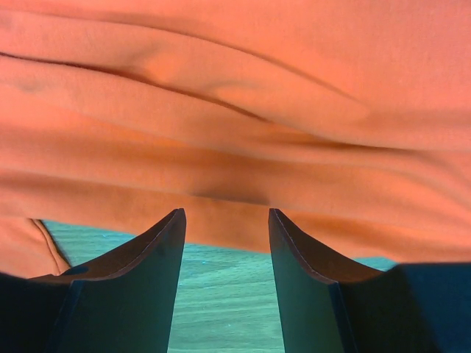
the orange cloth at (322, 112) camera distance: 15.7 cm
lateral correction for the orange cloth: right
